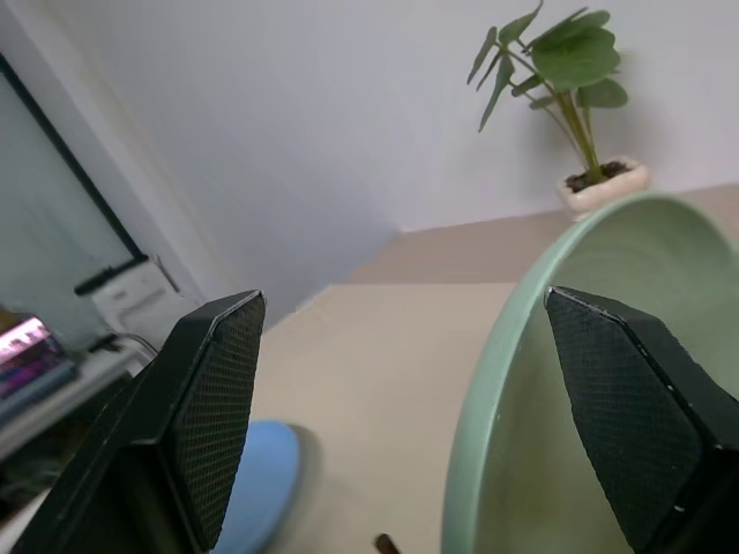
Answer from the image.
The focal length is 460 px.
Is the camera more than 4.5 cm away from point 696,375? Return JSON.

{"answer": true}

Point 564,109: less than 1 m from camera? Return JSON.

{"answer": true}

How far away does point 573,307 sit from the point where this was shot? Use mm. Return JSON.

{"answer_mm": 92}

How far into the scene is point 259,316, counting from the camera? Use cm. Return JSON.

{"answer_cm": 10.0}

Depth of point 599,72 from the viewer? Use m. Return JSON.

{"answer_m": 0.460}

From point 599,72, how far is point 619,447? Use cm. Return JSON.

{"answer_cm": 49.4}

